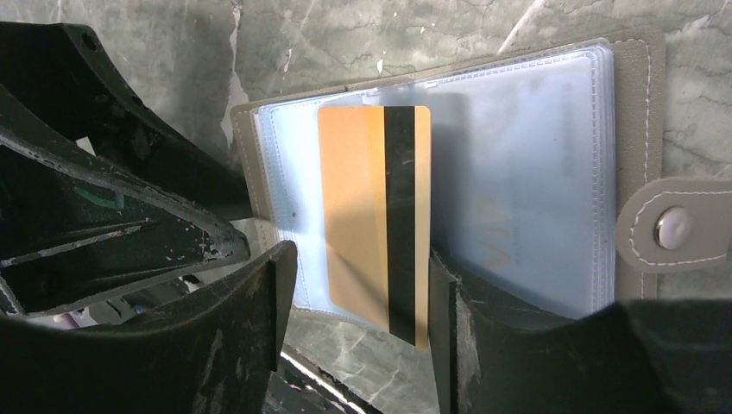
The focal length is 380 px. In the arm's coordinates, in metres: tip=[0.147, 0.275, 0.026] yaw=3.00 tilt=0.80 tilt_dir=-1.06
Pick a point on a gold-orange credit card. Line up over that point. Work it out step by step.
Gold-orange credit card: at (375, 137)
Spot straight below the gripper: (358, 252)
Offset right in the image ≈ 0.011 m
Offset up in the image ≈ 0.046 m
Image right, in the arm's axes = (cos(yaw), sin(yaw)) = (cos(3.00), sin(3.00)) = (-0.990, 0.141)
Image up, in the arm's axes = (-sin(yaw), cos(yaw)) = (-0.141, -0.990)
Move = offset right × image right + offset up × image up = 0.011 × (-0.990, 0.141) + 0.046 × (-0.141, -0.990) = (-0.017, -0.044) m
Target = tip + move = (0.147, 0.275) + (-0.017, -0.044) = (0.130, 0.231) m
Distance to move = √((-0.017)² + (-0.044)²) = 0.047 m
Lined up to begin with (within 0.02 m)? 0.047 ≥ 0.02, so no
